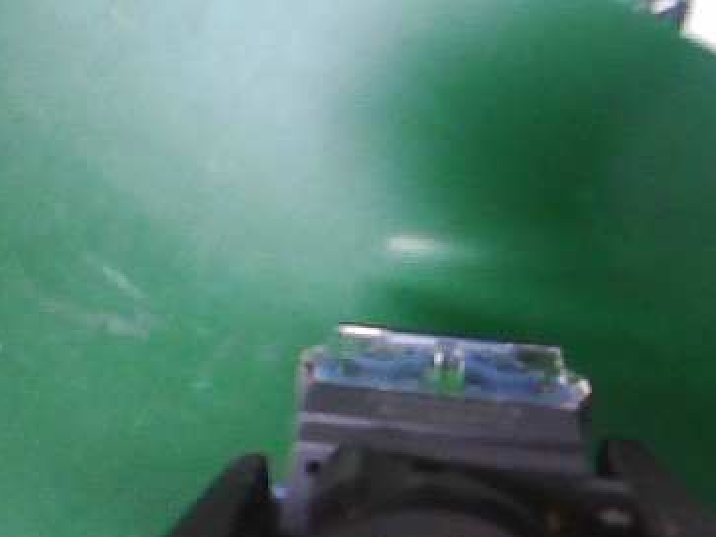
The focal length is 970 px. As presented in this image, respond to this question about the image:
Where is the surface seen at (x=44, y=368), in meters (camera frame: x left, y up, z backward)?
(0.055, -0.018, -0.177)

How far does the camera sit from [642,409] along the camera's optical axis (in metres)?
0.17

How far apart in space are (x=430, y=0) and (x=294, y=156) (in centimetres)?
3.4

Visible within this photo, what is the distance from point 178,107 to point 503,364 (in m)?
0.08

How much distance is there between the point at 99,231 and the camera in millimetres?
171

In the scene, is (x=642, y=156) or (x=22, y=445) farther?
(x=22, y=445)

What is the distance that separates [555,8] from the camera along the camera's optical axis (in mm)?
153

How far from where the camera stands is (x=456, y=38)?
15.6 centimetres

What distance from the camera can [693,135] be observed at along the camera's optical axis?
15.4 centimetres

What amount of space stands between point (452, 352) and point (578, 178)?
0.179ft

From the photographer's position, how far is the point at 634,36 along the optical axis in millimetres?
152

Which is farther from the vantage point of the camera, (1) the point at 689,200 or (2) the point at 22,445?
(2) the point at 22,445

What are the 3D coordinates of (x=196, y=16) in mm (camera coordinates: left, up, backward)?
(26, 41, -161)

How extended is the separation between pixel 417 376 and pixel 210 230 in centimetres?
6.8

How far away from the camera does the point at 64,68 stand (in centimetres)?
16.6

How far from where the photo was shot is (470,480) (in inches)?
3.73

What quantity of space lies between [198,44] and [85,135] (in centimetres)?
2.5

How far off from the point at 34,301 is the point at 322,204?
0.05m

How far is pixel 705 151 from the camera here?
15.5 cm

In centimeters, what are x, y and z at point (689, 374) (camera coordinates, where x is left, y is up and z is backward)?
(-5.7, -1.8, -16.3)

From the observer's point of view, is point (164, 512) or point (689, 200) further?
point (164, 512)
